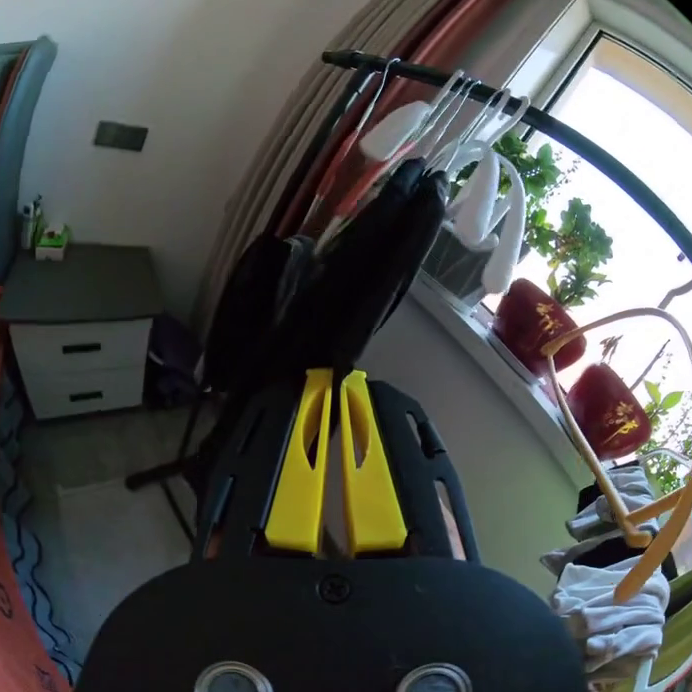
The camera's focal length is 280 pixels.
The camera depth at the point at (136,230) is 86.1 cm.
In camera coordinates, the point at (185,285) has a depth of 118.2 cm.
As far as I can tell, the point at (251,145) is 93.2 cm from the camera.
